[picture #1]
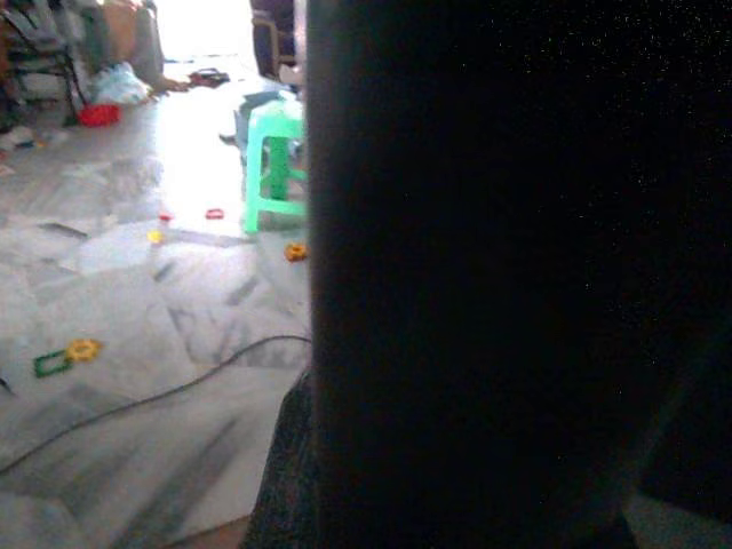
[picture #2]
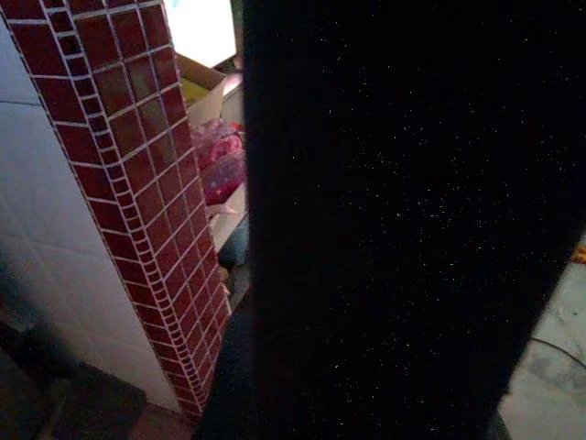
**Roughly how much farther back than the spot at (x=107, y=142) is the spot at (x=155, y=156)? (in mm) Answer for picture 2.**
80 millimeters more distance.

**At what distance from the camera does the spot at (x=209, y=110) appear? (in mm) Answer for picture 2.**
Roughly 819 millimeters.

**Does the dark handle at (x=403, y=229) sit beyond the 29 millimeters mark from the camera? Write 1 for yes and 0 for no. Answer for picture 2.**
1

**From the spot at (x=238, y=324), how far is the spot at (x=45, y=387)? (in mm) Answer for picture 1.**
Around 444 millimeters, point to point.

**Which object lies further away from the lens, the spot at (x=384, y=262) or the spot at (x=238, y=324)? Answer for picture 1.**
The spot at (x=238, y=324).

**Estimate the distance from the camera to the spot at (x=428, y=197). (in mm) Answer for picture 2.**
I'd say 52 millimeters.

